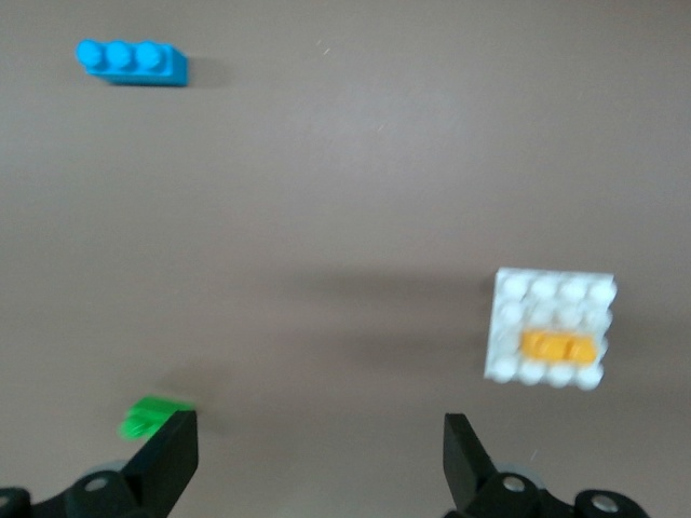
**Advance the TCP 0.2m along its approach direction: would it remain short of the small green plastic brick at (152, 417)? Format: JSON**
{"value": true}

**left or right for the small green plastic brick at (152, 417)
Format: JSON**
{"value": "left"}

